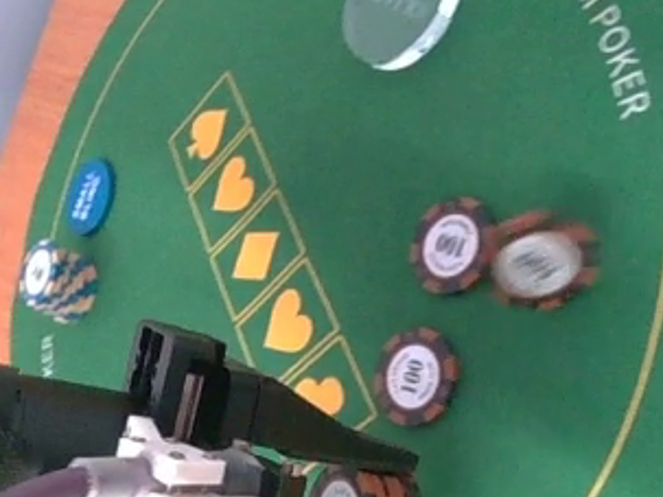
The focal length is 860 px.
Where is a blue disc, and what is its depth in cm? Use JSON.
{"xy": [92, 189], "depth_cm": 52.9}
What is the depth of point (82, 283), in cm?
50.7
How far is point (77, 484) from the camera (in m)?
0.161
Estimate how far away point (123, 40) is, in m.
0.548
